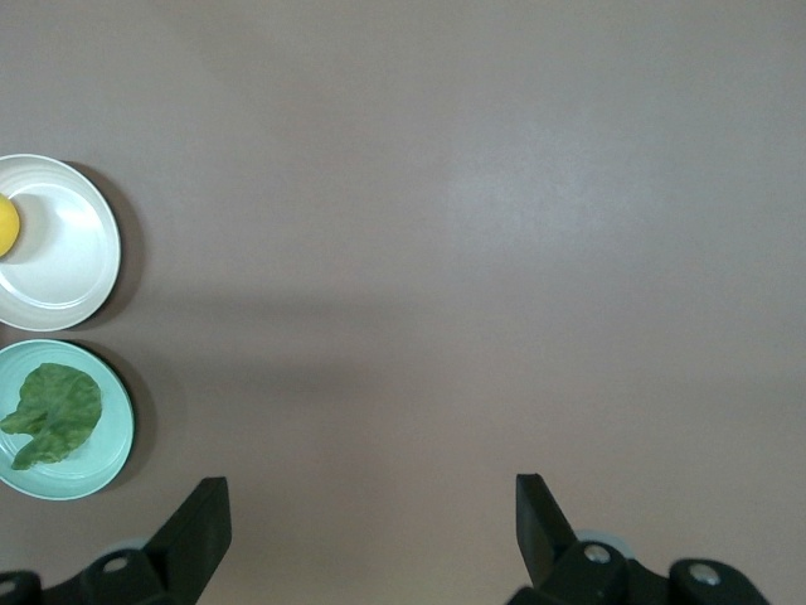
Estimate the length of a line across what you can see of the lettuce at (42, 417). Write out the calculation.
Physical span ≈ 8.8 cm
Edge pixels: (19, 403), (83, 441)
Span in the image = sqrt((83 - 19)^2 + (441 - 403)^2) = 74 px
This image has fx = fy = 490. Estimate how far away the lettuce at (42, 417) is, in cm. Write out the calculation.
Distance = focal length * physical span / span in the image = 490 * 8.8 / 74 = 58.3 cm
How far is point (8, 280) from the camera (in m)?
0.566
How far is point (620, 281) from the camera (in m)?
0.546
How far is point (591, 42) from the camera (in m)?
0.514
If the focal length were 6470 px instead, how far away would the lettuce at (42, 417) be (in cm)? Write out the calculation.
Distance = focal length * physical span / span in the image = 6470 * 8.8 / 74 = 769.4 cm
